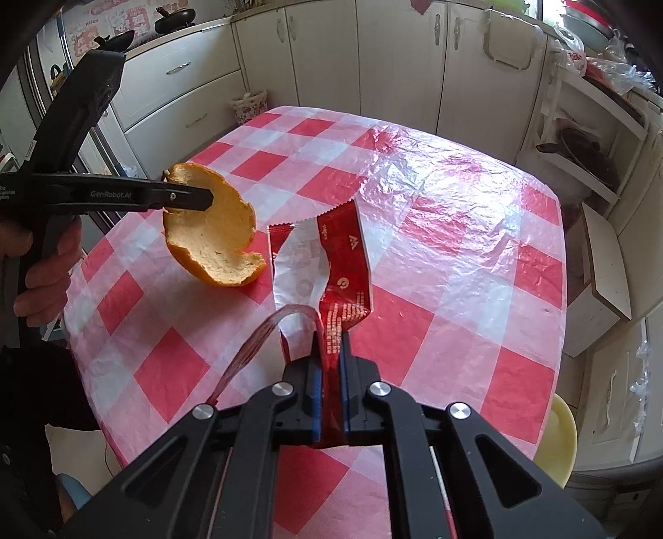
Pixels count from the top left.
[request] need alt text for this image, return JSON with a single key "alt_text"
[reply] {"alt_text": "Two black grippers over a red-and-white checkered table in a kitchen, one holding a torn wrapper and the other a piece of orange peel"}
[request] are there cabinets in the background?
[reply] Yes, there are white cabinets behind the table.
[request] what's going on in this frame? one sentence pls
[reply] A black gripper holds a torn red-and-white wrapper over a checkered kitchen table while a second hand-held gripper on the left holds a piece of orange peel.
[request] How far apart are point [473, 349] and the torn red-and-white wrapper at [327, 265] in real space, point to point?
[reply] 11.1 centimetres
